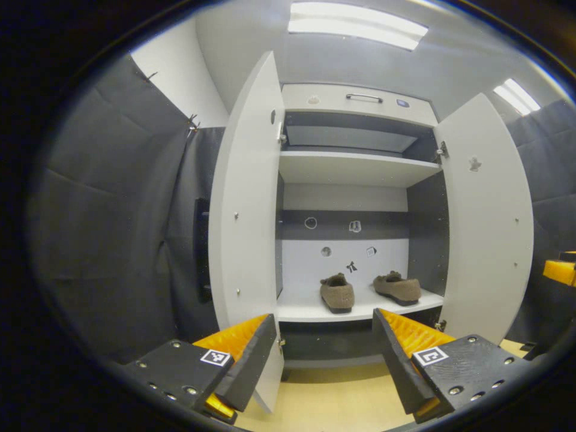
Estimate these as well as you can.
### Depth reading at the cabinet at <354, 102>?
46.9 cm

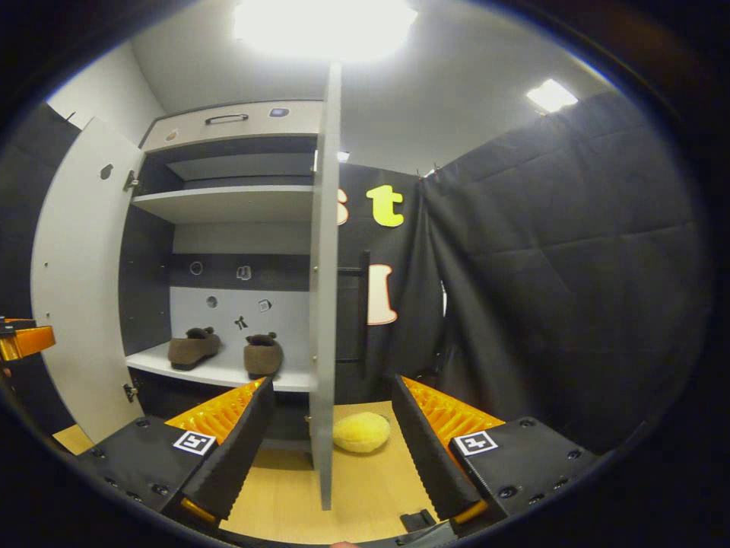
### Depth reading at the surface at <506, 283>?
81.6 cm

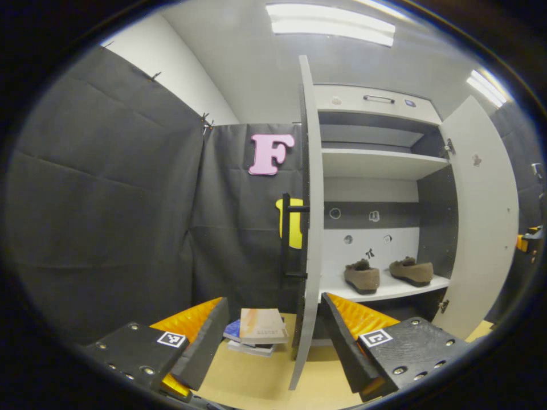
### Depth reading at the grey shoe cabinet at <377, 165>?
55.5 cm

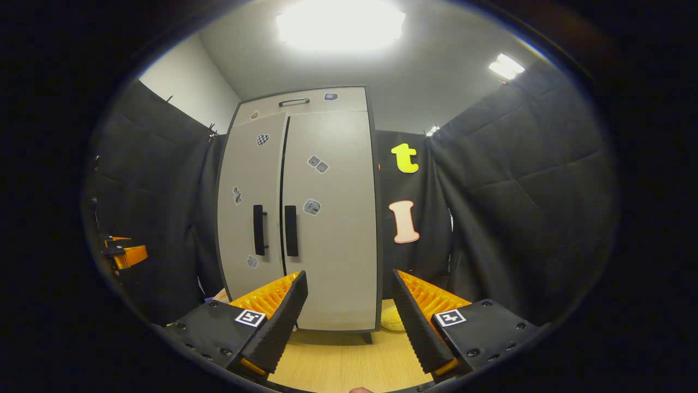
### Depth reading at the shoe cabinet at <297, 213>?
45.3 cm

